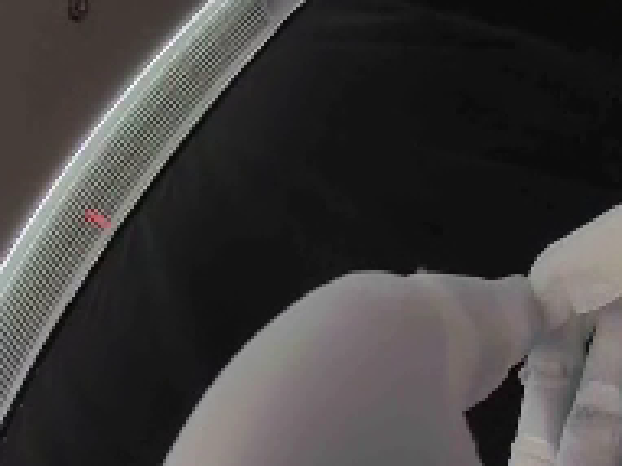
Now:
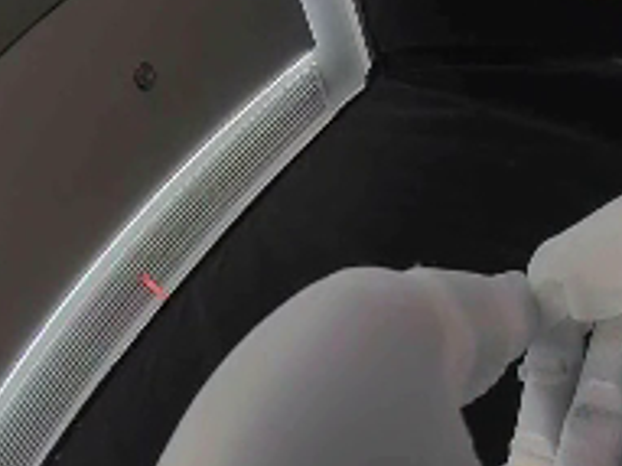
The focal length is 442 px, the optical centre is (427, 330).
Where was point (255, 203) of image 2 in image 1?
[200, 125]
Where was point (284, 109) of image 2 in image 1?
[226, 26]
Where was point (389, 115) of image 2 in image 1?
[336, 25]
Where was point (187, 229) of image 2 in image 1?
[131, 159]
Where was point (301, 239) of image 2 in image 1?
[247, 157]
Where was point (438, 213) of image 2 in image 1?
[384, 121]
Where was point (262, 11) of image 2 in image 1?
out of view
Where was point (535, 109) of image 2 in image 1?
[484, 12]
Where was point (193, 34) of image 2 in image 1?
out of view
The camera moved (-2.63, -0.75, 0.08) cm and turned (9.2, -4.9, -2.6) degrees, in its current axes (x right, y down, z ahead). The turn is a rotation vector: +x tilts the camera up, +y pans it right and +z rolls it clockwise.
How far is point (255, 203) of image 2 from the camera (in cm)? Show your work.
Match in image 1: (200, 125)
Lens distortion: too large to triangulate
Estimated depth ≈ 141.1 cm
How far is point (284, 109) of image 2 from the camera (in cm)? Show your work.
Match in image 1: (226, 26)
Lens distortion: too large to triangulate
Estimated depth ≈ 142.3 cm
